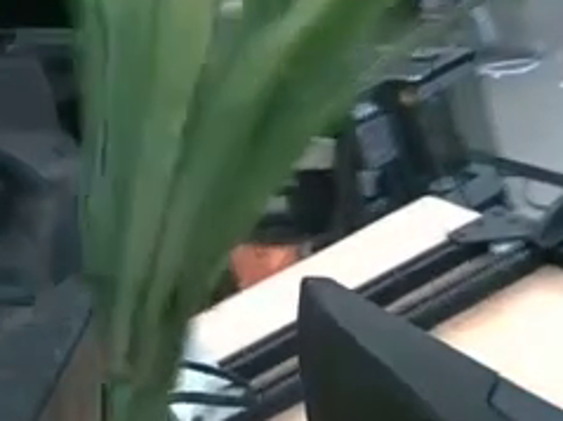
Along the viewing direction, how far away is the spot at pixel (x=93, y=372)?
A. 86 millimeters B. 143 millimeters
A
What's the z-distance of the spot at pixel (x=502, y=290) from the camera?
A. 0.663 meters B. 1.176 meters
A
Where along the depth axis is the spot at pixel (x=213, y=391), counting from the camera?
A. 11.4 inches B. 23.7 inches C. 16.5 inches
B
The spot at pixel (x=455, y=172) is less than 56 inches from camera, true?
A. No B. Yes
A
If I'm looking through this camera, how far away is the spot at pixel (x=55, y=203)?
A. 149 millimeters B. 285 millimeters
A
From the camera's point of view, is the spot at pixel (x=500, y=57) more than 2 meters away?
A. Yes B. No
A
